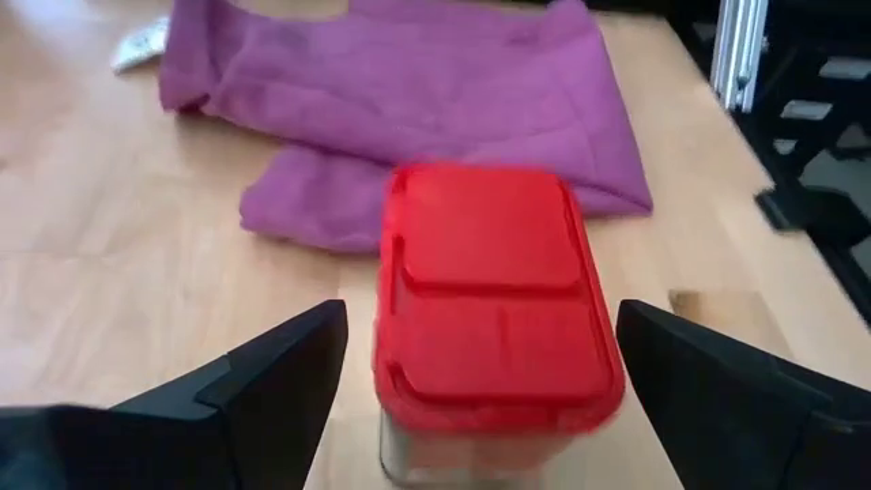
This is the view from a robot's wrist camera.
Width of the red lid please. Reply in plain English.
The red lid has a width of 46 millimeters.
